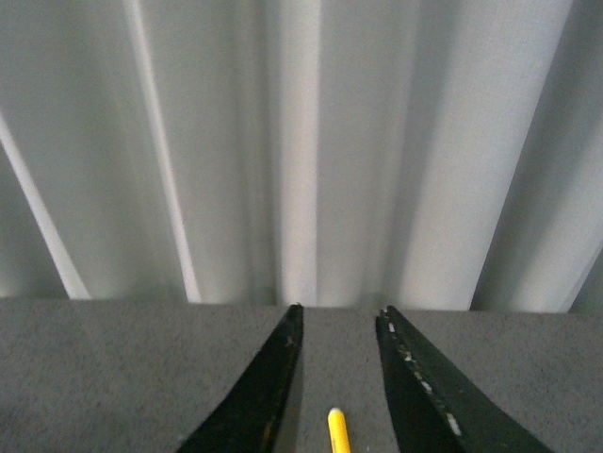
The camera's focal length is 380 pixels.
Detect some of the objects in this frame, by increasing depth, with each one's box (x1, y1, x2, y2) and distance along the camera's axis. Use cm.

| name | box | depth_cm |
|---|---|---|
| yellow marker | [328, 408, 350, 453] | 36.2 |
| white curtain | [0, 0, 603, 311] | 40.8 |

